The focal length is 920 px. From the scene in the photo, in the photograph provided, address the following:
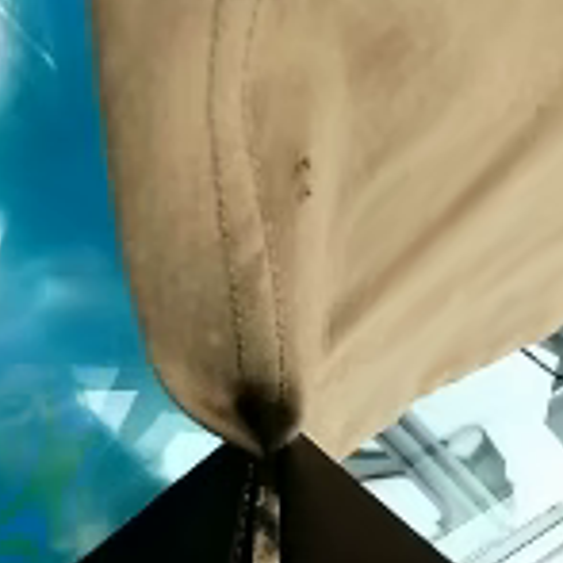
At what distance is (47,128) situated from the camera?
170 mm

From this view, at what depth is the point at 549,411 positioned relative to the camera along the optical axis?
40.2 centimetres

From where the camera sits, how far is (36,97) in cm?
16.4

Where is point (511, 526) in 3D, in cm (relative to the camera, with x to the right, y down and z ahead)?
(11.0, 11.8, 44.1)

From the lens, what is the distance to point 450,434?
0.359 metres

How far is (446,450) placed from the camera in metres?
0.362

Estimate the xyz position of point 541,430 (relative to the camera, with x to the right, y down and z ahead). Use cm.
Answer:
(11.5, 6.6, 40.5)

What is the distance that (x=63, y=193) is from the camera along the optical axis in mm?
182

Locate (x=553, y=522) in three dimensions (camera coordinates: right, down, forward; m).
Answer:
(0.140, 0.124, 0.471)

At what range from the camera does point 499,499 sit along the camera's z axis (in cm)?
41.5

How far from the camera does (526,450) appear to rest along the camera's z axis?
40.5 cm

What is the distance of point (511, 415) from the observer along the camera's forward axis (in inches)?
15.00
